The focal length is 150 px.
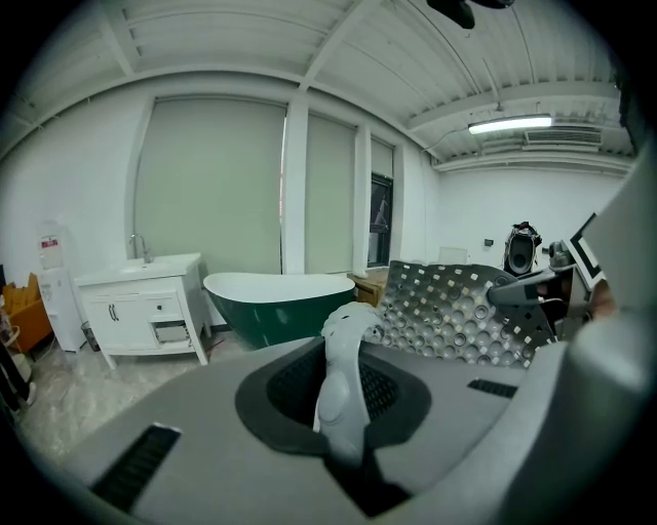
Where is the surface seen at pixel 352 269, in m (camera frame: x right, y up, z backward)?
(0.379, -0.110, -2.306)

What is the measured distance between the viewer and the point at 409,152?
2.272 metres

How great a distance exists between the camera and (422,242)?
9.297 feet

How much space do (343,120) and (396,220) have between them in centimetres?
179.9

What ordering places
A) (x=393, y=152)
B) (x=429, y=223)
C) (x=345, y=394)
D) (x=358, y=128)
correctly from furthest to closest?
(x=429, y=223)
(x=393, y=152)
(x=358, y=128)
(x=345, y=394)

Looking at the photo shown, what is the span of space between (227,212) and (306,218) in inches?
34.28

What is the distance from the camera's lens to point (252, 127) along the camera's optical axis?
1278 millimetres

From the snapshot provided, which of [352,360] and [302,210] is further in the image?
[302,210]

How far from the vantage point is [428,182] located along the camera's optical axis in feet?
8.807

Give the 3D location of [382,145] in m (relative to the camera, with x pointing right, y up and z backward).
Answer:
(0.943, 2.008, -2.216)

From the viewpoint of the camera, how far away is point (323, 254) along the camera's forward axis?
201.3 centimetres

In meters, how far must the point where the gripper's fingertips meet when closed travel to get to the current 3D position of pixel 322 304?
1.102

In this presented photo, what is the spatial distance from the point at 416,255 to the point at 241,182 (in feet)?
9.999

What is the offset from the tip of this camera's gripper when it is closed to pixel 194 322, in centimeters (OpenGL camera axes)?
(-99.8, -40.1, -80.0)

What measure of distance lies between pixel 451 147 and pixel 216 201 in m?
4.177

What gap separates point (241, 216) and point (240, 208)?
0.086 metres

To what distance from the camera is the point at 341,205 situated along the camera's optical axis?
6.604 feet

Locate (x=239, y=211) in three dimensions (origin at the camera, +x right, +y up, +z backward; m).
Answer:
(-0.901, 0.518, -1.439)

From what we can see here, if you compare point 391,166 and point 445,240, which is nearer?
point 391,166

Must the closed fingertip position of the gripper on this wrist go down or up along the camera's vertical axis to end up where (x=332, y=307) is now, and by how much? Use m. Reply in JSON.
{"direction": "down", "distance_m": 0.322}

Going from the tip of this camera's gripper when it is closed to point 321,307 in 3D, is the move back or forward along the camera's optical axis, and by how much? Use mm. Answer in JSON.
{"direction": "forward", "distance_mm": 1066}

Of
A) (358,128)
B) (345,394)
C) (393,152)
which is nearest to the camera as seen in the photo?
(345,394)

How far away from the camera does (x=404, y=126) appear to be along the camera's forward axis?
1.867 meters

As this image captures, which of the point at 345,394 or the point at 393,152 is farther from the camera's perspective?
the point at 393,152

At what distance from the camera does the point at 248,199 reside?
146.1 cm

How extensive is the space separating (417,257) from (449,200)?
1.627m

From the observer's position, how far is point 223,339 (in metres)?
1.255
